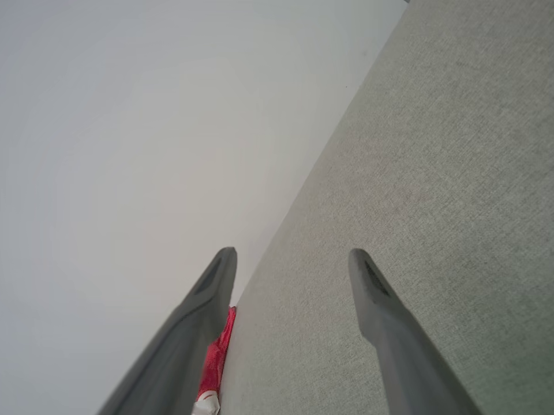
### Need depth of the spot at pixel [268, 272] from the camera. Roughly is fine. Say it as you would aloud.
Four hundred forty-six millimetres.

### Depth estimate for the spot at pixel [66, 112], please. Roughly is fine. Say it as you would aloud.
Five hundred forty-eight millimetres.

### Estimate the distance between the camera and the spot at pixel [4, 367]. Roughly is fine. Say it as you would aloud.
Seven hundred sixty-nine millimetres.

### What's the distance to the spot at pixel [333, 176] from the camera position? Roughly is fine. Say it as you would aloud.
Three hundred twenty-two millimetres.

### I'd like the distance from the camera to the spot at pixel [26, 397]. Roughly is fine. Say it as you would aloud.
Seven hundred ninety-eight millimetres.

